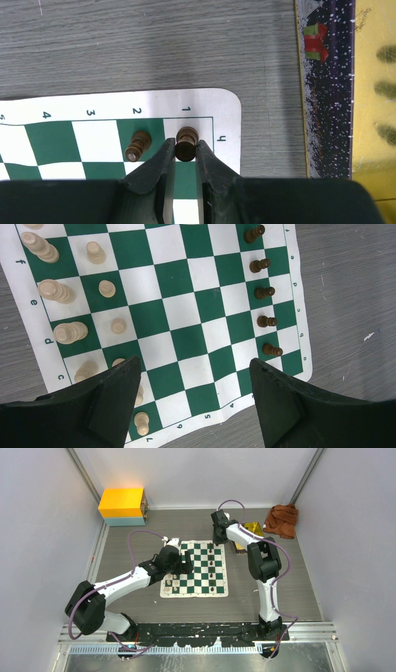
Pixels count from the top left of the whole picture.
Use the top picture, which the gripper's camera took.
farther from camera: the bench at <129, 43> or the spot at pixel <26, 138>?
The spot at pixel <26, 138>.
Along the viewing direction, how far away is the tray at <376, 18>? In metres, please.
0.136 metres.
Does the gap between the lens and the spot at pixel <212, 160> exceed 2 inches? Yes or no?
Yes.
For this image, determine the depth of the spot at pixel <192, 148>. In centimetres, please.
13.4 centimetres.
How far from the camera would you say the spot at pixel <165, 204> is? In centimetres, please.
7.5 centimetres.
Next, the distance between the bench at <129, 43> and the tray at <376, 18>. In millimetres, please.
156 millimetres.
